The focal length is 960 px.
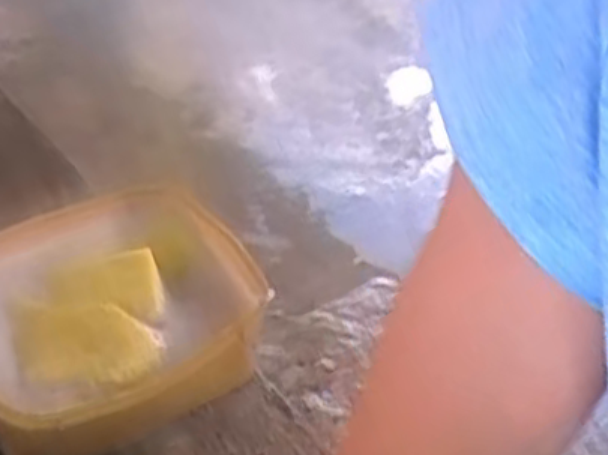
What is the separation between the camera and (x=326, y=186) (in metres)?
2.123

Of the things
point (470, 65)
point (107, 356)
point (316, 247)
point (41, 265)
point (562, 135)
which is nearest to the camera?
point (562, 135)

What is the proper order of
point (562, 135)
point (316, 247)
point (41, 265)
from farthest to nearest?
point (316, 247), point (41, 265), point (562, 135)

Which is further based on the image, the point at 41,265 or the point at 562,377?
the point at 41,265

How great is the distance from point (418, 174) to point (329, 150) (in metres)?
0.221

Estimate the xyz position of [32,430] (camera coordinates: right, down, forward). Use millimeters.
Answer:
(-157, 117, 556)

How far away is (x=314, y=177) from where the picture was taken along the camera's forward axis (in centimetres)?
215.0

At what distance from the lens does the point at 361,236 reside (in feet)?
6.463

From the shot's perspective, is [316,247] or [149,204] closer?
[149,204]

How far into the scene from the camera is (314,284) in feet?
5.953

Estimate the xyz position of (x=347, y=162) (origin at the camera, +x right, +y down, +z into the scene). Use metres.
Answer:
(0.099, -0.146, 2.198)

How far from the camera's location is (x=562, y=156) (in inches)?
9.61

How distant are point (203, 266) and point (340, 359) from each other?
1045 millimetres

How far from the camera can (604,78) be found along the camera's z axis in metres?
0.219

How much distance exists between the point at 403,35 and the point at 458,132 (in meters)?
2.495

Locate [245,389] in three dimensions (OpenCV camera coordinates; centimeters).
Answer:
(-4.0, 11.0, 65.2)

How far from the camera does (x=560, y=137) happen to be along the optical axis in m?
0.243

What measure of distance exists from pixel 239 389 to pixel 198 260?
0.096 m

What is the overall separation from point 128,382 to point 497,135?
37.5cm

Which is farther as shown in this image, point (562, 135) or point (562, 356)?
point (562, 356)

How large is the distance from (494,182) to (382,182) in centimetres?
188.1

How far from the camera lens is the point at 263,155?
7.304ft

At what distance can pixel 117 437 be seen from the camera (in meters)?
0.598
